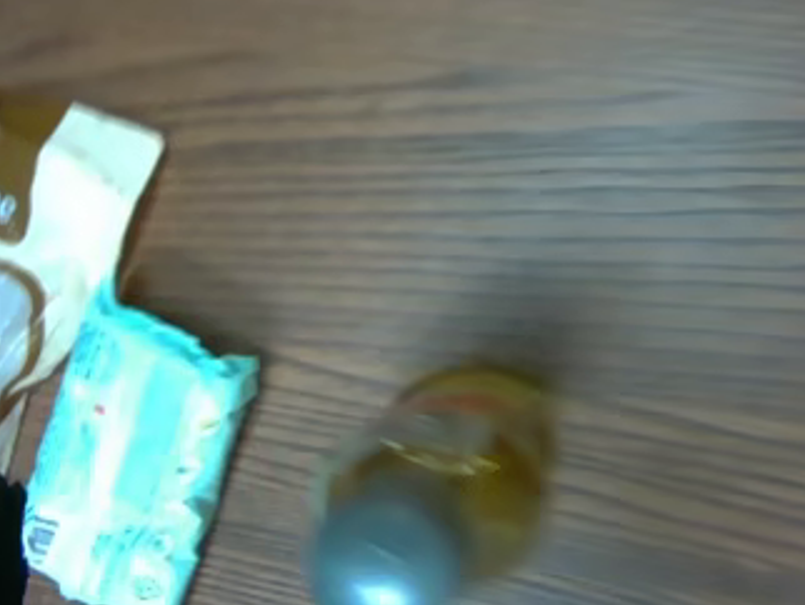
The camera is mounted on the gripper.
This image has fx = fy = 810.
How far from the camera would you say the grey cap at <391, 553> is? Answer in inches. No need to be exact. 6in
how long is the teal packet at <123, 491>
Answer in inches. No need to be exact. 4in
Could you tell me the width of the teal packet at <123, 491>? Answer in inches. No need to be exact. 3in
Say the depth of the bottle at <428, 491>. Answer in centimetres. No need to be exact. 16cm
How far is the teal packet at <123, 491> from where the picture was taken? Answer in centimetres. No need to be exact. 31cm
